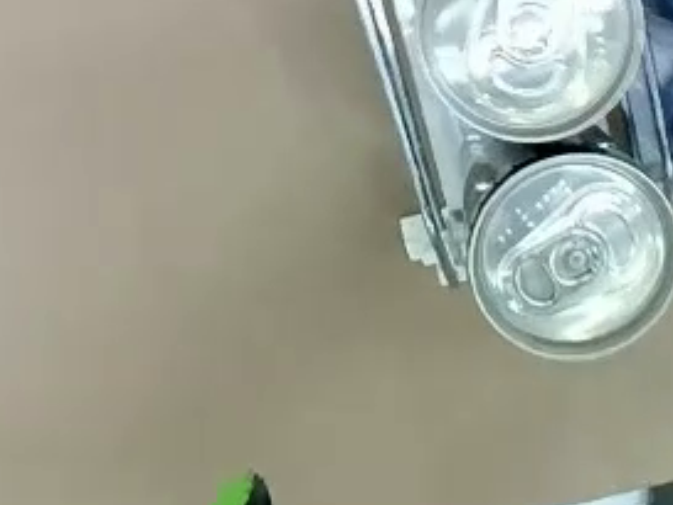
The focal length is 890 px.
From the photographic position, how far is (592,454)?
14.21 inches

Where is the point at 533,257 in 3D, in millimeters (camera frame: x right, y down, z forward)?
(47, 1, 208)

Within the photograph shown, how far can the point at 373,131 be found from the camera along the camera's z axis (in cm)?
33.2

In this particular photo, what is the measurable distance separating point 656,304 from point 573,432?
0.544 feet

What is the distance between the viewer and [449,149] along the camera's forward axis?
32.3 cm

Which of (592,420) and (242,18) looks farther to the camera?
(592,420)

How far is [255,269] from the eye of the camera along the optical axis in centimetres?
35.2

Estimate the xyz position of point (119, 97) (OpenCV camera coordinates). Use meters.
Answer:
(-0.085, -0.060, 0.337)

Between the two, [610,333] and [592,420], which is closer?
[610,333]

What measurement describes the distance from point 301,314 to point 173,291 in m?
0.05

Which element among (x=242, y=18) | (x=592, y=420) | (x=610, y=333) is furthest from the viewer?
(x=592, y=420)

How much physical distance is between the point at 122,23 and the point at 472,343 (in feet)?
0.61

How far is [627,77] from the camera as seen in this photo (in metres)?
0.19

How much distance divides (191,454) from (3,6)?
0.666 ft

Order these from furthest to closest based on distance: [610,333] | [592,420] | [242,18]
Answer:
1. [592,420]
2. [242,18]
3. [610,333]

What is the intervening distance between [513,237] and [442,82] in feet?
0.13

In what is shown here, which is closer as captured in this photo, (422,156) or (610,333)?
(610,333)

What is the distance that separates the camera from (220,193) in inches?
13.56

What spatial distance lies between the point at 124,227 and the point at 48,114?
0.06 meters

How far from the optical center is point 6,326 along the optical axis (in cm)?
37.1

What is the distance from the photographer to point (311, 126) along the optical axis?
1.094 feet

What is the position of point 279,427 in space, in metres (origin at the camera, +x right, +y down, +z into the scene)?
(-0.025, 0.074, 0.371)

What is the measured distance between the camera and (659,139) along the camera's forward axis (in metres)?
0.29
